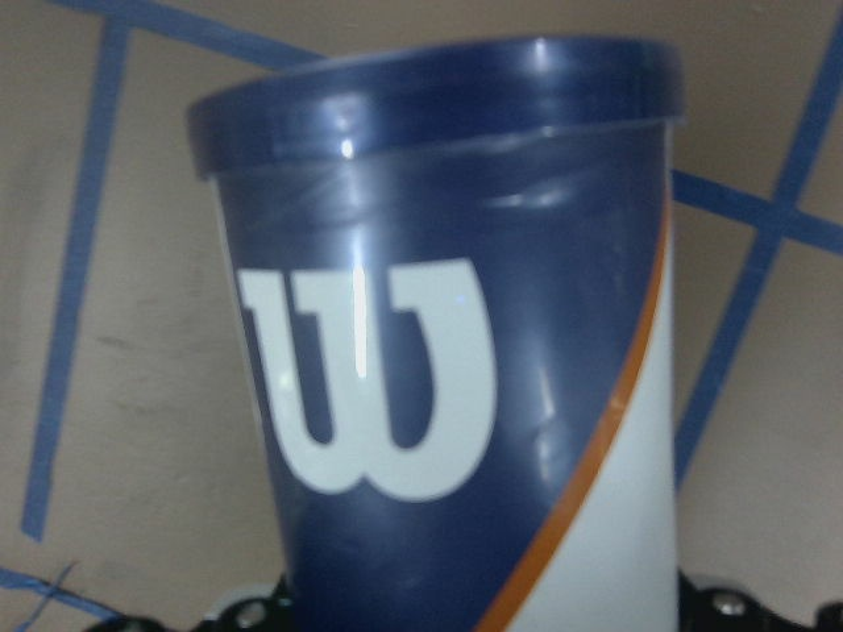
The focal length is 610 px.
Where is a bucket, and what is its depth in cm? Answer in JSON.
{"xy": [445, 217], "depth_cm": 8.8}
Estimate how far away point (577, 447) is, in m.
0.096
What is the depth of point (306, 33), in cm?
21.1
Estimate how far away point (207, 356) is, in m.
0.239
